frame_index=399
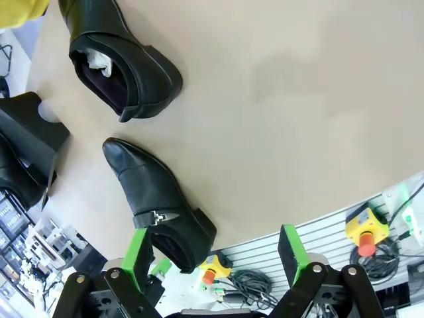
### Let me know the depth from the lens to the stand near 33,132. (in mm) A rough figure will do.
404

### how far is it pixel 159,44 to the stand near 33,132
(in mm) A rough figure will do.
341

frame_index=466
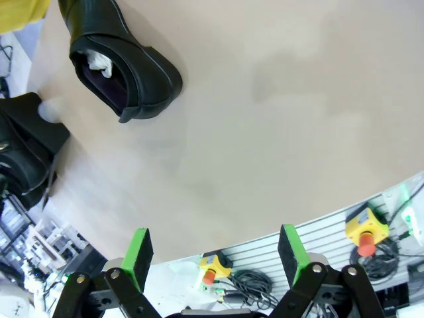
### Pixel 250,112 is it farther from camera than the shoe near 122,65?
yes

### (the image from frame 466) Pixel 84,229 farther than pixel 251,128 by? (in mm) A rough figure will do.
454

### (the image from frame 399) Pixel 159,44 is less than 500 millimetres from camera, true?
yes

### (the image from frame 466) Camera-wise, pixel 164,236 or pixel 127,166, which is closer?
pixel 127,166

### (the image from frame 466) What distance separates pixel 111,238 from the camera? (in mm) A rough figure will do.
685

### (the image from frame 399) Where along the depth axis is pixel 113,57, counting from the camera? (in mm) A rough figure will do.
225

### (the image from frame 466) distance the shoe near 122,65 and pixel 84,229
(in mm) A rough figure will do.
733

